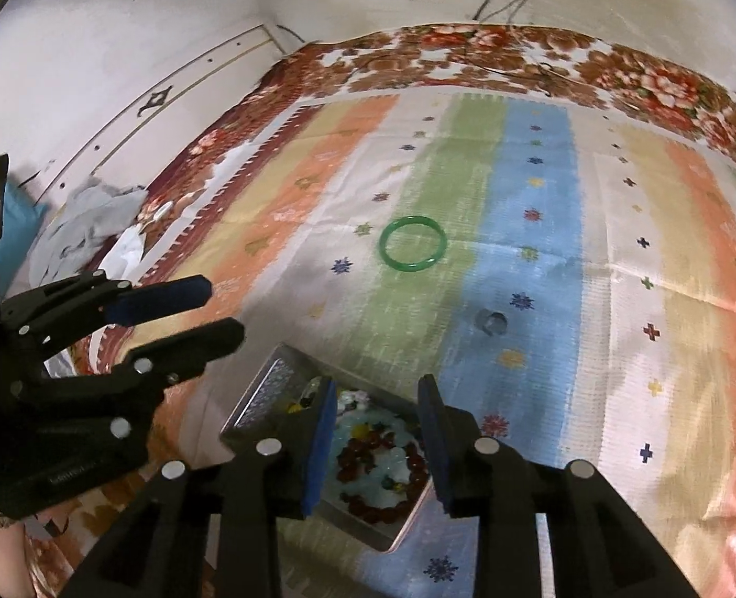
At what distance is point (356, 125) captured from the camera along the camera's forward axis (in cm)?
54.3

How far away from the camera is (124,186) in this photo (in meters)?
0.687

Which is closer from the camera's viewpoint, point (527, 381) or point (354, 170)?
point (527, 381)

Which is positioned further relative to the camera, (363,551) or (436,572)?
(363,551)

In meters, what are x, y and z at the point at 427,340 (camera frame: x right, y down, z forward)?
(0.053, 0.037, 0.279)

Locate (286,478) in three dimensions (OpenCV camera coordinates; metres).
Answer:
(-0.020, 0.044, 0.068)

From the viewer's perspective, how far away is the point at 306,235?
39.6 cm

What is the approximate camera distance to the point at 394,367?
27.2 centimetres

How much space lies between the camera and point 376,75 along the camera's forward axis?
0.697 m

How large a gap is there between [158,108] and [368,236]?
2.962ft

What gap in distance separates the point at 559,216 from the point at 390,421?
28.7 cm

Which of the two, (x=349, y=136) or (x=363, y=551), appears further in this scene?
(x=349, y=136)

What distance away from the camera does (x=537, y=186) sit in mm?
346

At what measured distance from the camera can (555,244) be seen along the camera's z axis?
29.5cm

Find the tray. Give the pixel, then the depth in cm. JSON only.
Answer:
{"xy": [268, 388], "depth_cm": 23.3}

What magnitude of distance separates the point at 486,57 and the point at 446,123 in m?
0.407

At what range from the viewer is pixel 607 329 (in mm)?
230

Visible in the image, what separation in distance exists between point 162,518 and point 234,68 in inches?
50.07
